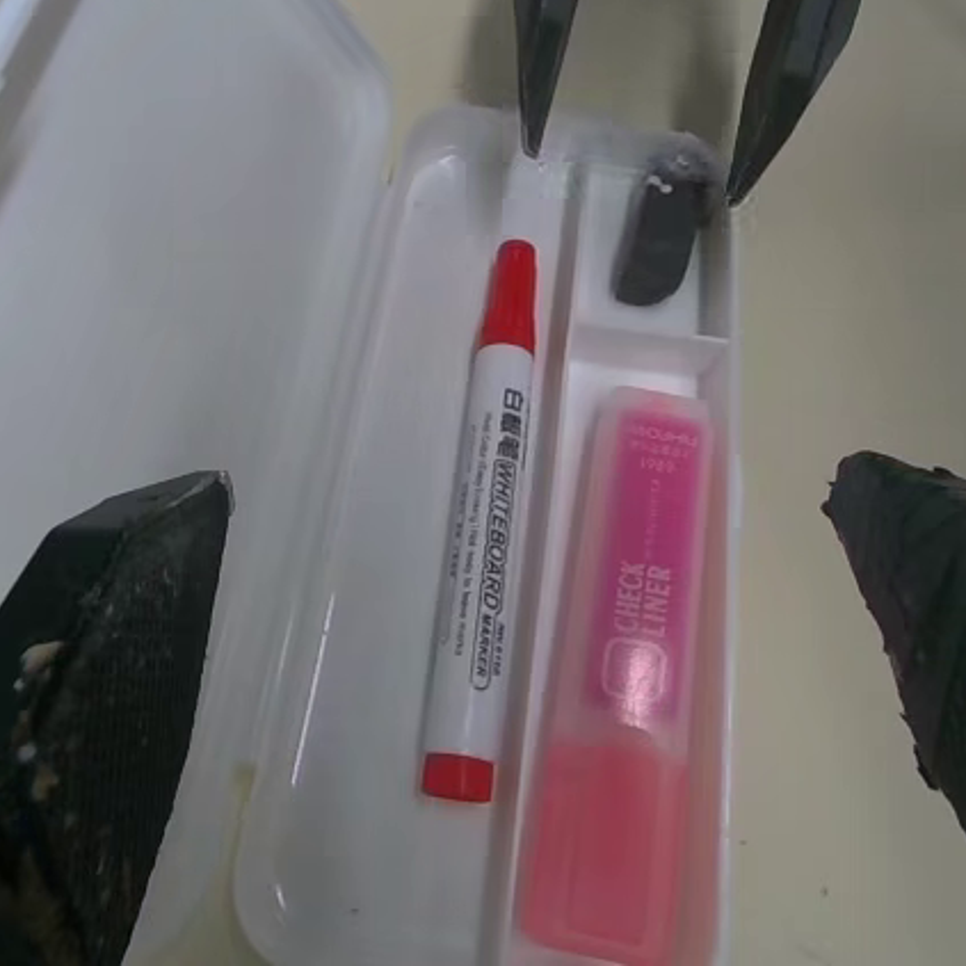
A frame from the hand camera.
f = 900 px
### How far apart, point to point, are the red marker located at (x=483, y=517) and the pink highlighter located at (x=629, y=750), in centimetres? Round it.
My estimate is 5 centimetres.

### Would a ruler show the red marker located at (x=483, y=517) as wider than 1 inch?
no

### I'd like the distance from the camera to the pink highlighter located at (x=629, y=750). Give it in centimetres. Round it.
Somewhere near 17 centimetres.

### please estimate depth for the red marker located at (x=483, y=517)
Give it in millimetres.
Its depth is about 186 millimetres.

